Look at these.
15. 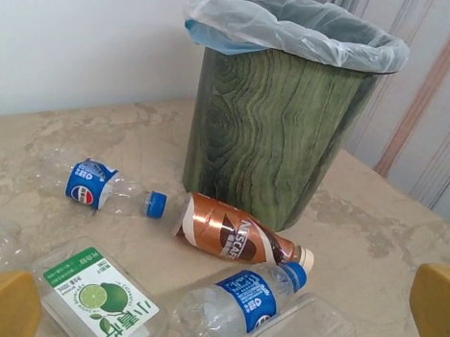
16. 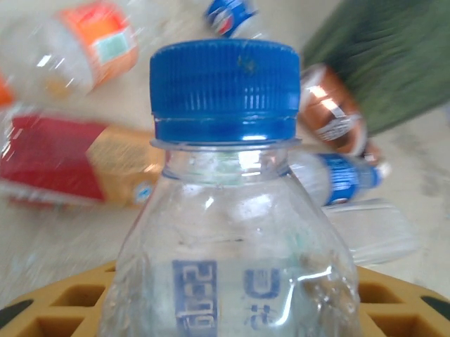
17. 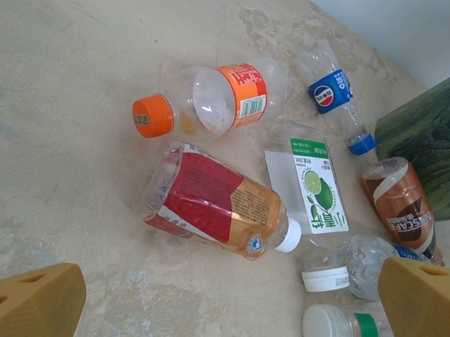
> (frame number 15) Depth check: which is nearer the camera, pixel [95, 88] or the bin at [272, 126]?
Should be the bin at [272, 126].
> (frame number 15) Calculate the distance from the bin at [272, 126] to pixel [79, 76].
Straight line: 38.8 centimeters.
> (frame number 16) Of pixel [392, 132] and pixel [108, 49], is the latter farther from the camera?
no
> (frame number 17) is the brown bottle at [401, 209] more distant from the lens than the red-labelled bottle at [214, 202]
yes
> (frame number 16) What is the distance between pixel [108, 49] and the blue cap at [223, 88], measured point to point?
About 18.2 centimeters.
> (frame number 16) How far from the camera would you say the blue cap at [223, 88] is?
It's about 6.1 centimeters away.
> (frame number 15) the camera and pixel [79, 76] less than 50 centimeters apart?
no
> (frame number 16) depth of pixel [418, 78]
Pixel [418, 78] sits about 29.9 centimeters away.
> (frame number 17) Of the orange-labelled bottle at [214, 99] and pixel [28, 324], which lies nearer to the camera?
Going with pixel [28, 324].
